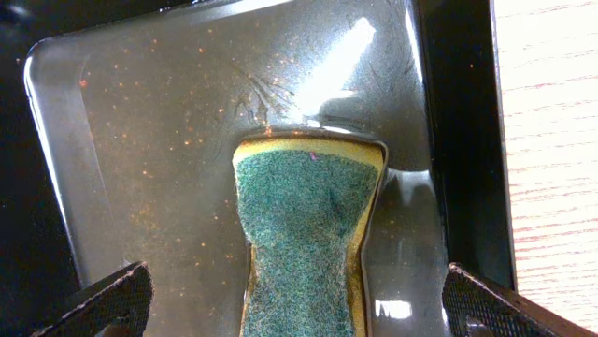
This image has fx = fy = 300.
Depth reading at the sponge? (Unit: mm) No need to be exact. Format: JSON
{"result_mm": 103}
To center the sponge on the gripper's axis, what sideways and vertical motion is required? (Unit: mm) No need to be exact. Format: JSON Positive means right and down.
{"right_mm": 4, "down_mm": -25}
